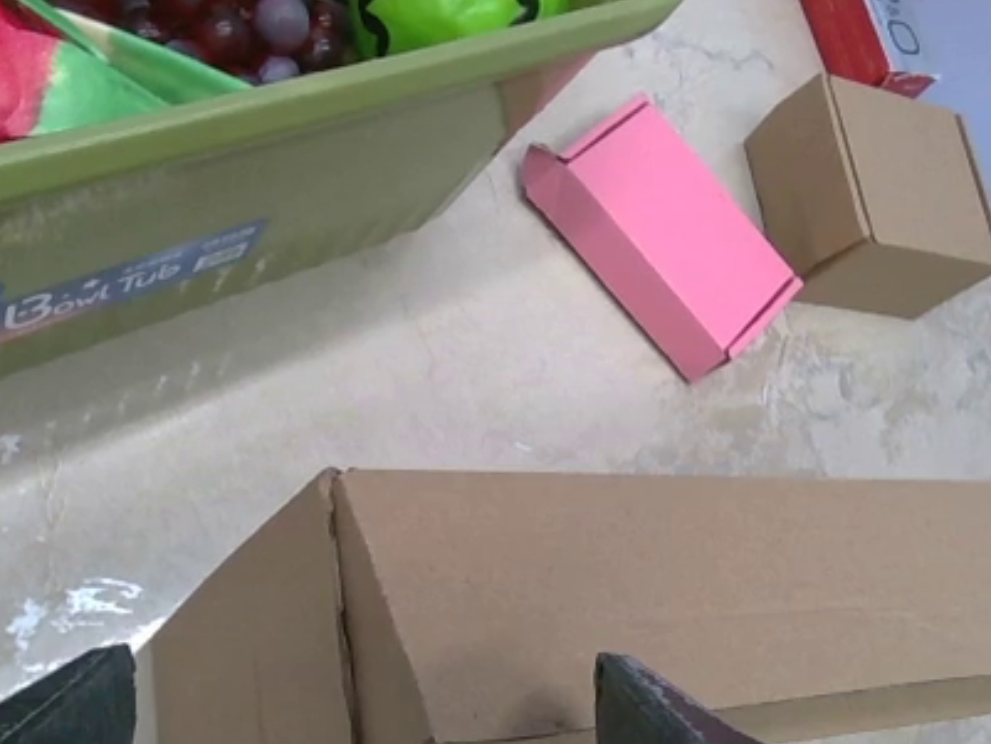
lens-to-small cardboard box distance - 49.2 cm
max dimension of the pink block - 12.7 cm
the pink block depth (from camera) - 46.7 cm
